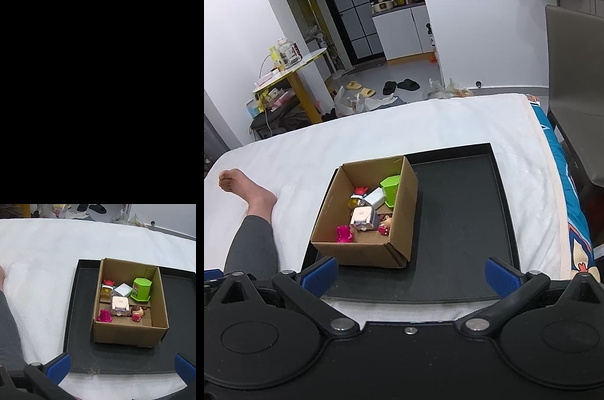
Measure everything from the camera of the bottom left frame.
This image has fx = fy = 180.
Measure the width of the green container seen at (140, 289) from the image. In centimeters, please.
4.7

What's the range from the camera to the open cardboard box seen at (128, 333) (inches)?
13.5

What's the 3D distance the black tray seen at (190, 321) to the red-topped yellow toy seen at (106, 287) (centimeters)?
25.5

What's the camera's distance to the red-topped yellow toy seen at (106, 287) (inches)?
17.6

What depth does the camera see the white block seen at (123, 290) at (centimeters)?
45.7

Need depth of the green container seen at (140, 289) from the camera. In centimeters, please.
43.5

